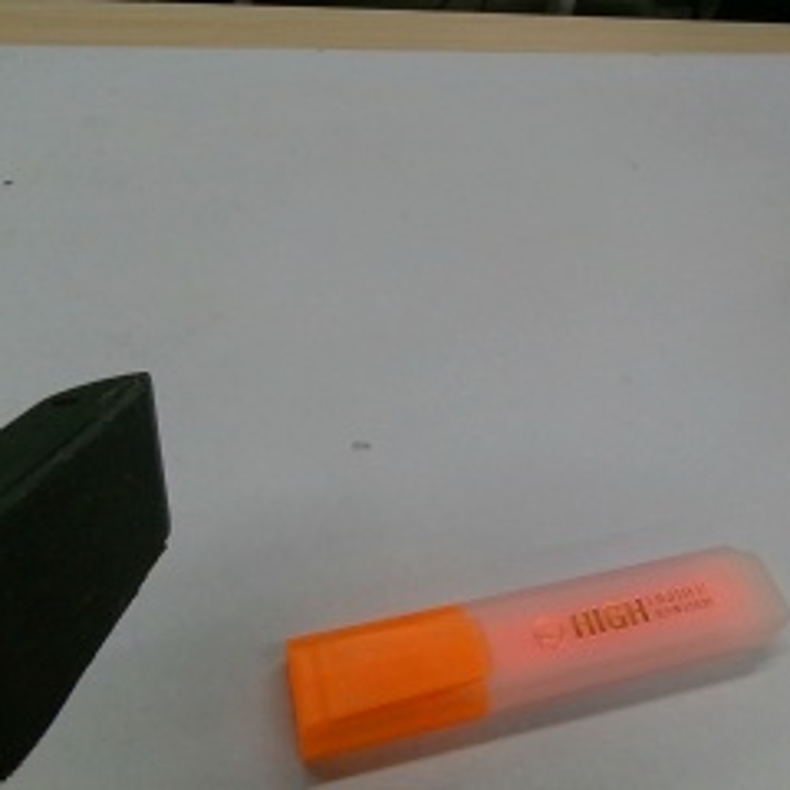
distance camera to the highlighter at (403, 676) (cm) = 15
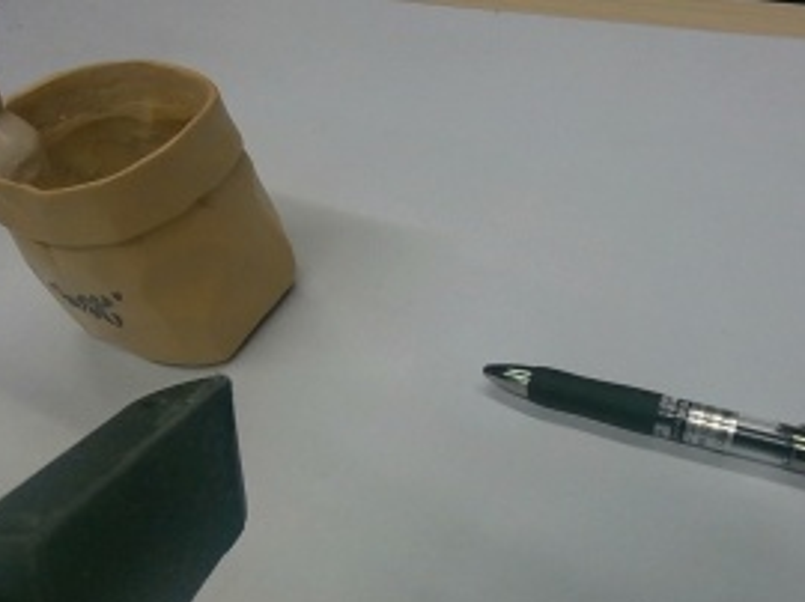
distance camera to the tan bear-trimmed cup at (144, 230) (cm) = 18
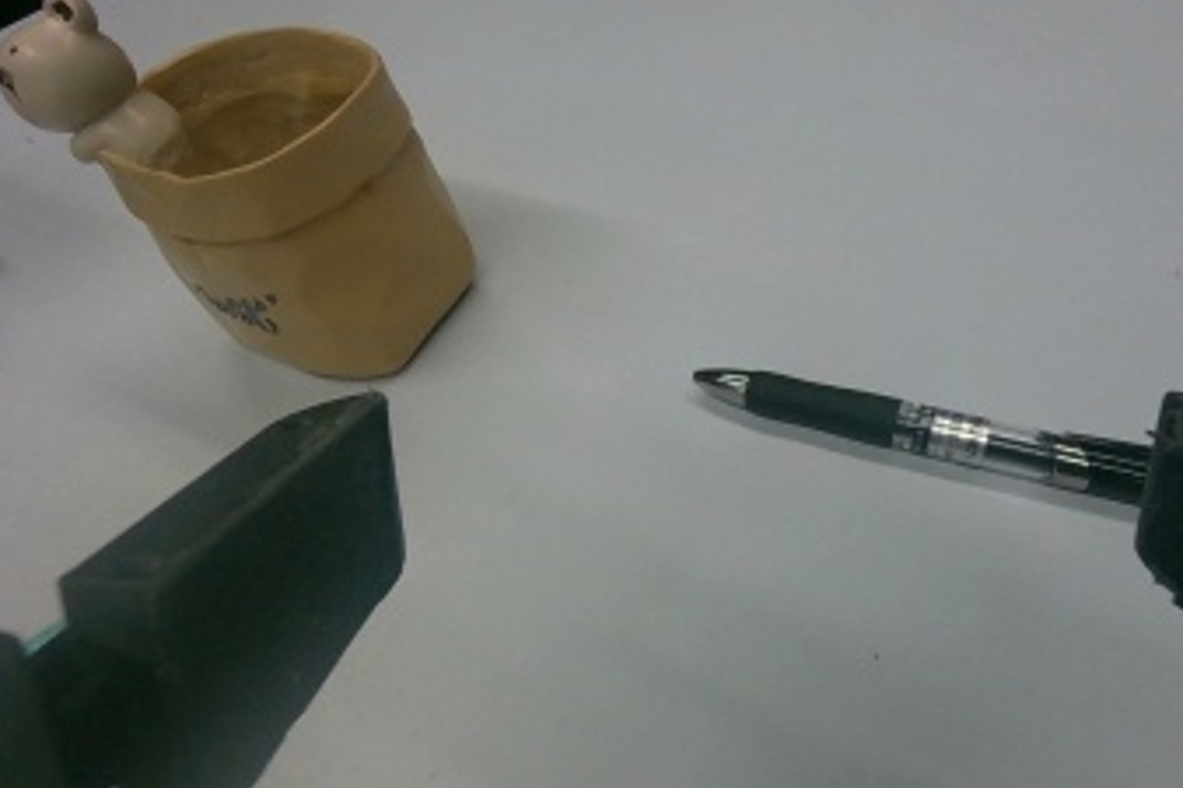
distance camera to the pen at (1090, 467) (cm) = 17
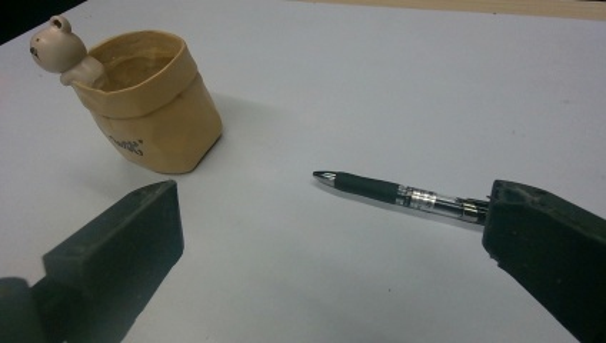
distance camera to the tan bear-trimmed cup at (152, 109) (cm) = 18
